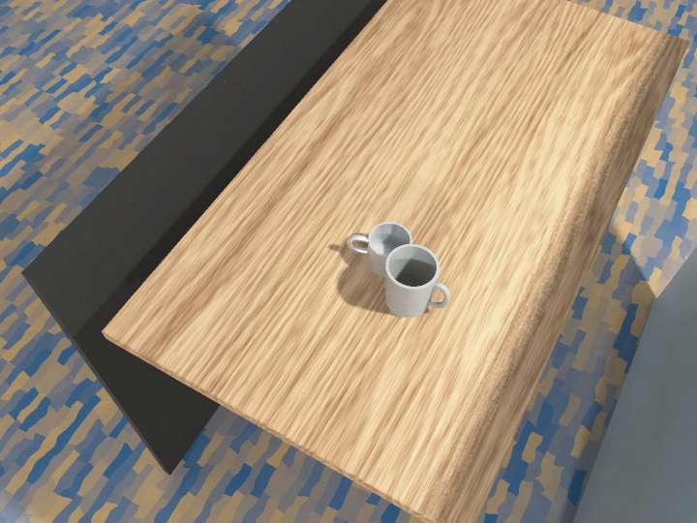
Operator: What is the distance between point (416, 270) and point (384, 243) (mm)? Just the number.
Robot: 96
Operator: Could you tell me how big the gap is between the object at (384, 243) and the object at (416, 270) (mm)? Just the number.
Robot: 6
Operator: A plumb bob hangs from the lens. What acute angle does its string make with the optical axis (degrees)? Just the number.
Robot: 33
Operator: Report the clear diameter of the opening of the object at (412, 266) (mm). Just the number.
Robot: 75
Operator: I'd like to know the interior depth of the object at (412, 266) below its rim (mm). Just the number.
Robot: 98
